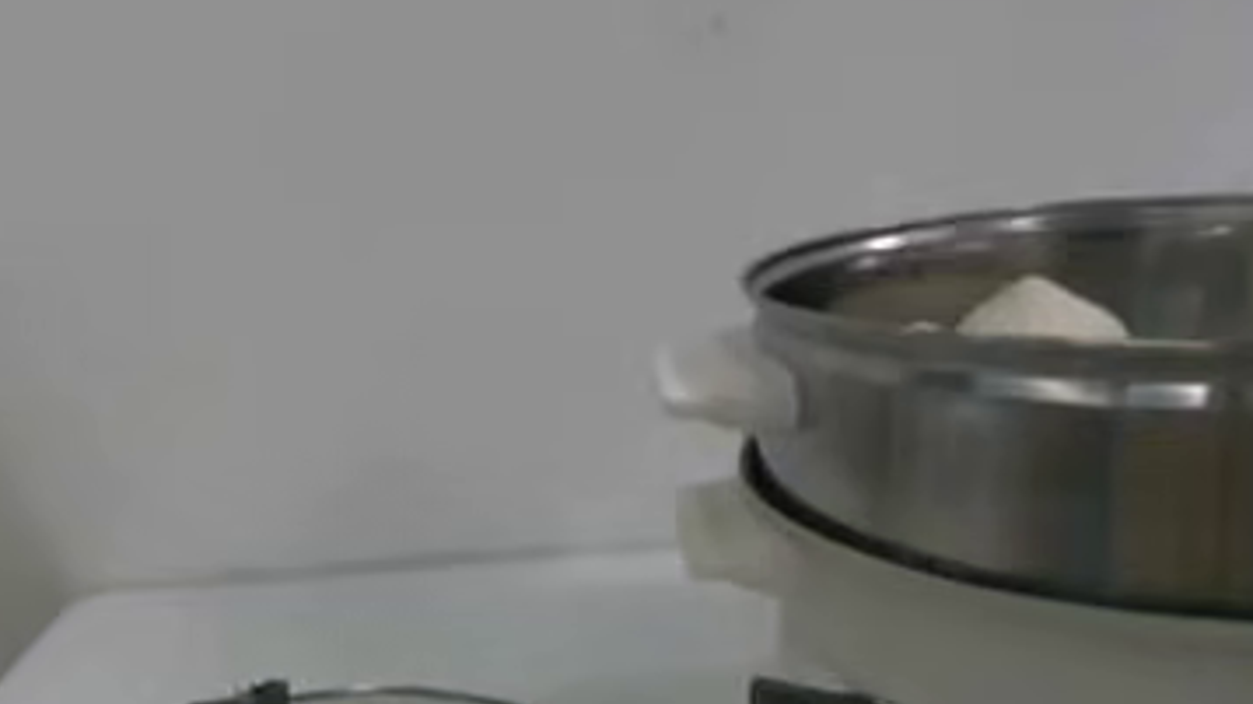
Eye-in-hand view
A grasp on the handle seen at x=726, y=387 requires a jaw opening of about 4.9 cm.
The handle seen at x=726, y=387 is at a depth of 38.9 cm.
